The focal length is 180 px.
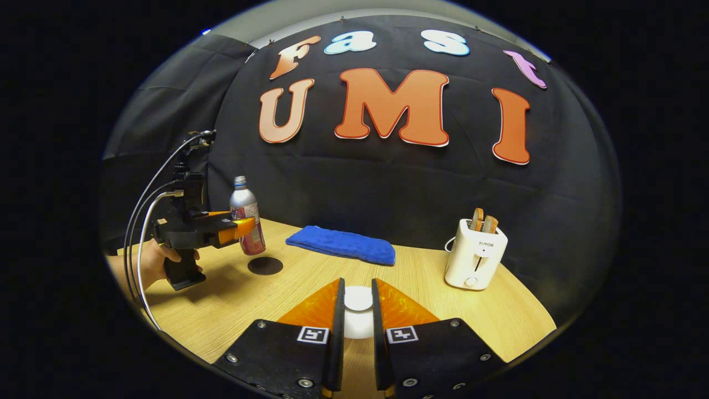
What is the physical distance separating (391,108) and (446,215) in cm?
45.1

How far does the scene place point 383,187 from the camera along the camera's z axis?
0.598 meters

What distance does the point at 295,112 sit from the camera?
2.009 ft

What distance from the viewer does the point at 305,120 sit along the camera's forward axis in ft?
2.004

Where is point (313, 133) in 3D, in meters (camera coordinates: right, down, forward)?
(-0.165, -0.310, 0.616)

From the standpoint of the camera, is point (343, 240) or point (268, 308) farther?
point (343, 240)

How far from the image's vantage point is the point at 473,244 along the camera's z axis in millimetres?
320

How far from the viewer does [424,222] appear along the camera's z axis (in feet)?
1.924

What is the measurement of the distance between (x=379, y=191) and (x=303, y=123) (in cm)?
42.7

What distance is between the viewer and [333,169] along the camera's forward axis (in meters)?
0.638

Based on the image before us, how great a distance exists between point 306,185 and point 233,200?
0.401m

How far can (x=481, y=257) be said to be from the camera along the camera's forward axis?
30.5 centimetres

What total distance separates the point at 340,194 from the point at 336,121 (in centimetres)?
31.2

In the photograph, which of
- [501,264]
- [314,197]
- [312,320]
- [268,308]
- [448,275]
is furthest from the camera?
[314,197]

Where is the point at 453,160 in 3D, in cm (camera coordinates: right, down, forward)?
(30.6, -15.5, 48.3)

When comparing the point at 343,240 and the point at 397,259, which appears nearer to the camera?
the point at 397,259

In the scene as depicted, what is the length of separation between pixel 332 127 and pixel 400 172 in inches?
12.24

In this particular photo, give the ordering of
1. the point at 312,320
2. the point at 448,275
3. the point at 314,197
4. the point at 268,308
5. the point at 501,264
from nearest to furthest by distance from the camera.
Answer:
the point at 312,320, the point at 268,308, the point at 448,275, the point at 501,264, the point at 314,197

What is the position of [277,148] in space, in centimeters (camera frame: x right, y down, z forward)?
(-34.4, -28.0, 68.9)

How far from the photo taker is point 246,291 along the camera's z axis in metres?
0.295

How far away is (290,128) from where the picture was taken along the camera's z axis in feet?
2.103

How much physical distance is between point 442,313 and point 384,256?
0.934 feet
